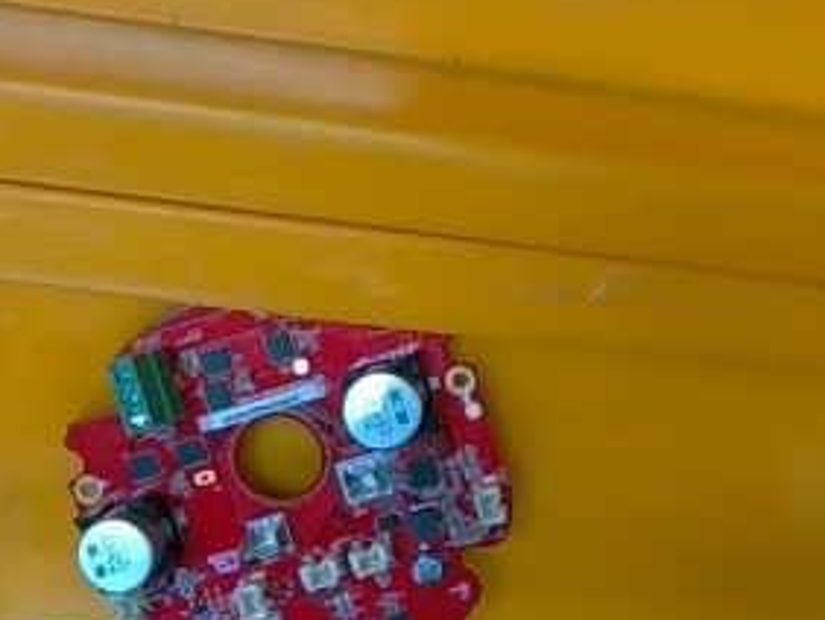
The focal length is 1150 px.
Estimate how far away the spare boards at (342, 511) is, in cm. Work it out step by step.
Physical size ≈ 9.4 cm
Opposite edges: (75, 480), (505, 530)
Apparent size = √((505 − 75)² + (530 − 480)²) = 433 px
Distance from the camera = focal length × physical size / apparent size = 1150 × 9.4 / 433 = 25.0 cm
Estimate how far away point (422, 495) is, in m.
0.248
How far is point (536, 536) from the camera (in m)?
0.263
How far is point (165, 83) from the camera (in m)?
0.179
